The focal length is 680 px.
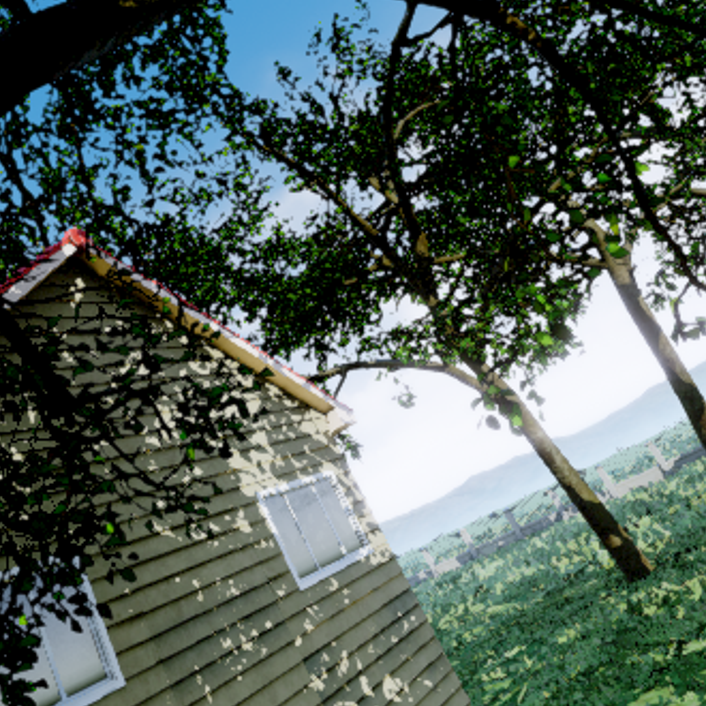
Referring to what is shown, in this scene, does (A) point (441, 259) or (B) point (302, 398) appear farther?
(A) point (441, 259)

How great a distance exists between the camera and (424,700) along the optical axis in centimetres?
994

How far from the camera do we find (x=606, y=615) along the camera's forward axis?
1943cm

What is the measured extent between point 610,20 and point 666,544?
74.0 feet

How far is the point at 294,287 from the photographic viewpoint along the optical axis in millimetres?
25622

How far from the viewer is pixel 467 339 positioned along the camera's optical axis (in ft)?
60.1

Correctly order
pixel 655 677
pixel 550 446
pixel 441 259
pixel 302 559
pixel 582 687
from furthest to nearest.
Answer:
pixel 441 259
pixel 550 446
pixel 582 687
pixel 655 677
pixel 302 559

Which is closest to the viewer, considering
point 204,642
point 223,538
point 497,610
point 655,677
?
point 204,642

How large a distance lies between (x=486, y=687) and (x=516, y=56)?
21.4 meters

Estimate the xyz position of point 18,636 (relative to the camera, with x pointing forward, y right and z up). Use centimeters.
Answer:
(410, -212, -178)

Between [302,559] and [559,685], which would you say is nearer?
[302,559]

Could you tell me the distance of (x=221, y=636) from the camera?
7.75 meters

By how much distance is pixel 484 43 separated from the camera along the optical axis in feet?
76.2

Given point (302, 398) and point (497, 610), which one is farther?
point (497, 610)

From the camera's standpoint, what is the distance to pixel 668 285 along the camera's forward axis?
118ft

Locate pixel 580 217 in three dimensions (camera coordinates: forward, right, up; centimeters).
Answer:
(435, 132, 83)

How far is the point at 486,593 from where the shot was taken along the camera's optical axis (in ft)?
107

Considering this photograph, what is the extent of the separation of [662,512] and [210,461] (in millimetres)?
24114

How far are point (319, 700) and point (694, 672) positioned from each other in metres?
7.78

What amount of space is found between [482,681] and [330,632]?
1109 centimetres

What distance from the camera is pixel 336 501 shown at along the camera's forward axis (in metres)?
10.9

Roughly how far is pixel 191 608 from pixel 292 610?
1.63 metres

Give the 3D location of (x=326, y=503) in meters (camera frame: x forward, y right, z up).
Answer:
(10.70, -0.50, -2.30)
